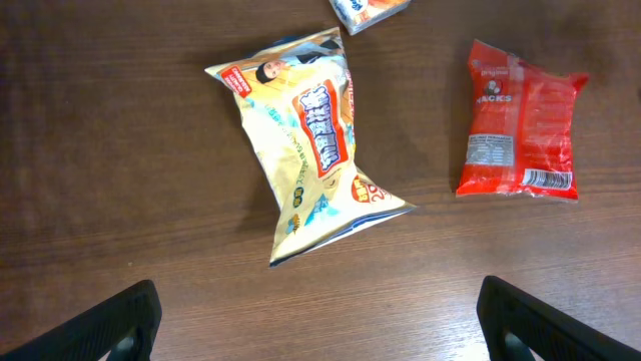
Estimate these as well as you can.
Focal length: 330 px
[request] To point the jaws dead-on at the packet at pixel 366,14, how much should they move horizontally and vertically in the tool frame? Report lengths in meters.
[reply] 0.045 m right, then 0.080 m up
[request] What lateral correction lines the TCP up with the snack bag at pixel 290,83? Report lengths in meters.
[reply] 0.027 m left
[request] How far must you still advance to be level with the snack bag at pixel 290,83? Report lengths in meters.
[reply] about 0.222 m
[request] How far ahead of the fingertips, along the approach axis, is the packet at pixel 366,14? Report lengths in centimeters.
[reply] about 29.8 cm
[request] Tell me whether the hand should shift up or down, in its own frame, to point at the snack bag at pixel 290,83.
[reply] up
